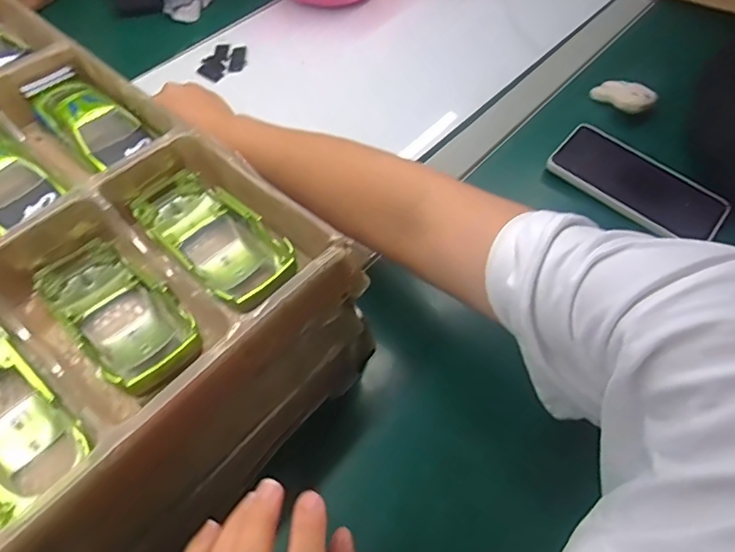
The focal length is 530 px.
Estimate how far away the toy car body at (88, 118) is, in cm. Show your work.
Opposite edges: (39, 78), (129, 156)
Real size ≈ 9.0 cm
Size in pixels = √((129 − 39)² + (156 − 78)²) = 119 px
Depth = focal length × real size / size in pixels = 530 × 9.0 / 119 = 40.1 cm
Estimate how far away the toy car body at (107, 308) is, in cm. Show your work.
Opposite edges: (71, 253), (170, 378)
Real size ≈ 9.5 cm
Size in pixels = √((170 − 71)² + (378 − 253)²) = 159 px
Depth = focal length × real size / size in pixels = 530 × 9.5 / 159 = 31.7 cm
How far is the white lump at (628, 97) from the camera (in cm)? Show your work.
Opposite edges: (595, 86), (649, 108)
Real size ≈ 7.1 cm
Size in pixels = √((649 − 595)² + (108 − 86)²) = 58 px
Depth = focal length × real size / size in pixels = 530 × 7.1 / 58 = 64.9 cm
